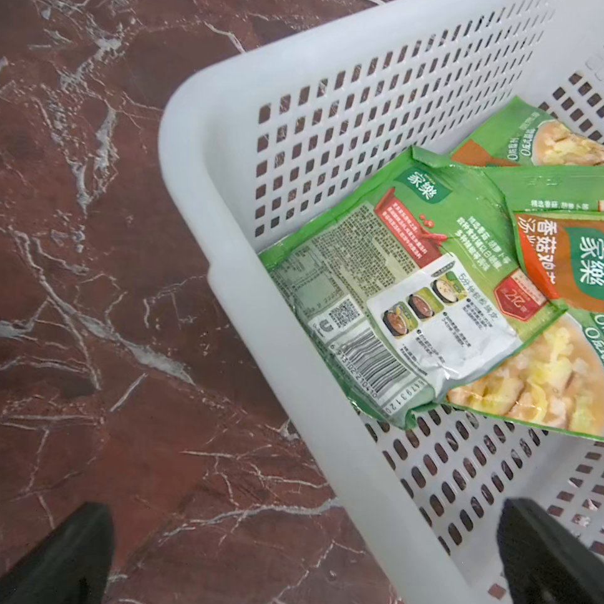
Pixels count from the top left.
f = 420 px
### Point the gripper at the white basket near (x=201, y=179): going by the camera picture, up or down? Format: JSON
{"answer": "up"}

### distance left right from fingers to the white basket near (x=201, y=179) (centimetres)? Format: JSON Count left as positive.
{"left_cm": 3.3}

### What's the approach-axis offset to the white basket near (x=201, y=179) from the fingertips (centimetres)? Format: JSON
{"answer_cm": 7.1}

